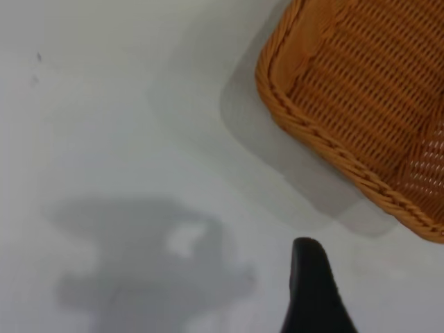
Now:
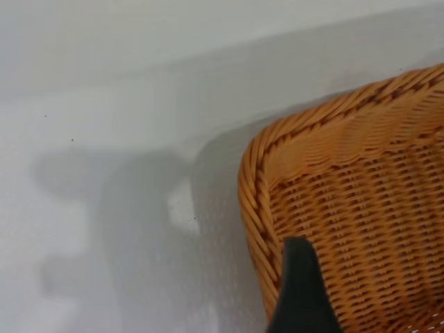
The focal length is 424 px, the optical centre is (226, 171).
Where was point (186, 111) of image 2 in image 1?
out of view
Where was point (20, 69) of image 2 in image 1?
out of view
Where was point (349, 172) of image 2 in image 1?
out of view
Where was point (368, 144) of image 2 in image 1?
out of view
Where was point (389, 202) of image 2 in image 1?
out of view
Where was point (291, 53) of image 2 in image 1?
out of view
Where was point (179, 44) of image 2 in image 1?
out of view
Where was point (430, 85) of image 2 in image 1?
out of view
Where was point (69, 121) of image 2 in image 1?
out of view
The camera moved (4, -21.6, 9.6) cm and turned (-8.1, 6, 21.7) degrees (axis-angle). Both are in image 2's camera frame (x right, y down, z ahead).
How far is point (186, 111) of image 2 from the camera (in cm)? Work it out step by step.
Match in image 1: out of view, so can't triangulate
Depth: about 30.0 cm
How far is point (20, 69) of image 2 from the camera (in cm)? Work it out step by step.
Match in image 1: out of view, so can't triangulate
Depth: about 27.5 cm
